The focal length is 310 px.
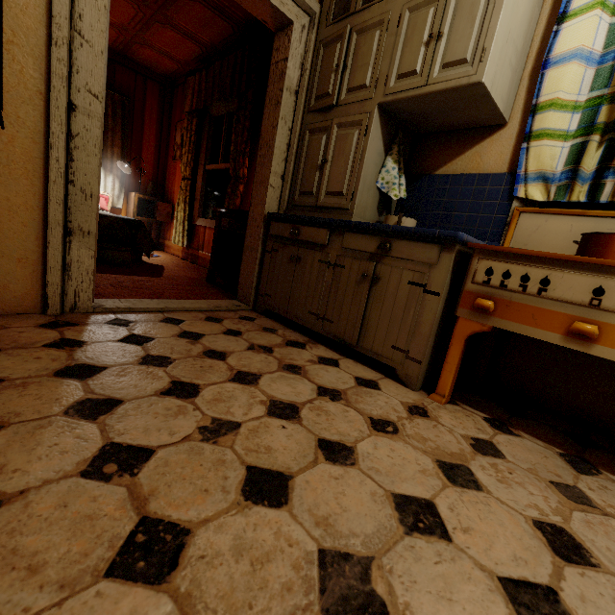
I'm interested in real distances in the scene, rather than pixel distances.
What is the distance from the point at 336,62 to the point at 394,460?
95.9 inches

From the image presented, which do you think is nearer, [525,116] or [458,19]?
[458,19]

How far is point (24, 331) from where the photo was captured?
141 cm

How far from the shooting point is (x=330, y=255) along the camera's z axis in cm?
198

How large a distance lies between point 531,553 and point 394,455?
0.40 meters

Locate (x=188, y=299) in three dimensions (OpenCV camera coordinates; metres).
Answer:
(-0.99, -0.07, 2.56)

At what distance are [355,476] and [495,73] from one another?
6.46ft

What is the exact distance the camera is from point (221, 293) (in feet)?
9.95

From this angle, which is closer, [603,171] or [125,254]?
[603,171]

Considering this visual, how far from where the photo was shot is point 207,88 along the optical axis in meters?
4.01

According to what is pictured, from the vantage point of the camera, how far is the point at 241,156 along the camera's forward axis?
3.56 meters

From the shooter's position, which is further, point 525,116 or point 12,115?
point 525,116

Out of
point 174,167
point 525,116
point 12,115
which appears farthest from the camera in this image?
point 174,167

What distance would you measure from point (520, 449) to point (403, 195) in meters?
1.61

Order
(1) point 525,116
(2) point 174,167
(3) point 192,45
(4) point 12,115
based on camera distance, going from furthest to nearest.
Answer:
1. (2) point 174,167
2. (3) point 192,45
3. (1) point 525,116
4. (4) point 12,115

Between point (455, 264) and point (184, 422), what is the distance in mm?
1359

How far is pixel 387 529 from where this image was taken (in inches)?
29.3

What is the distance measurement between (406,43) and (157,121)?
203 inches

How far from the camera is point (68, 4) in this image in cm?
139

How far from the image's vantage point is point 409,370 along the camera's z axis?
63.1 inches

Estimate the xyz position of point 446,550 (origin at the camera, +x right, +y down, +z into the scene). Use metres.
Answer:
(0.33, 0.57, 0.72)

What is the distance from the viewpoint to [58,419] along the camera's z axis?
90 centimetres

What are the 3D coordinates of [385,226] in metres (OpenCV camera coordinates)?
(0.42, -0.44, 1.66)
